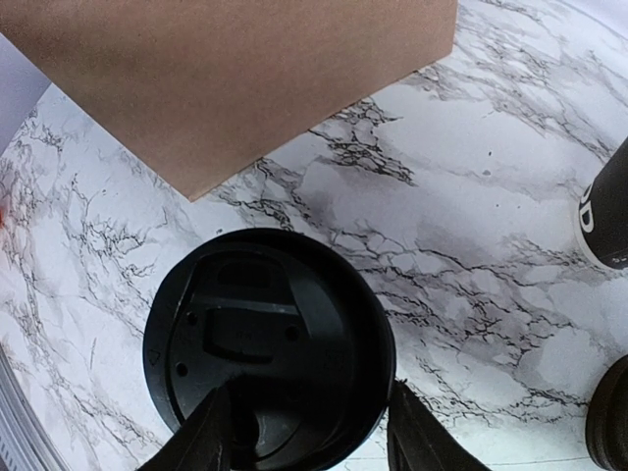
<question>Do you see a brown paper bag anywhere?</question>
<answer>Yes.</answer>
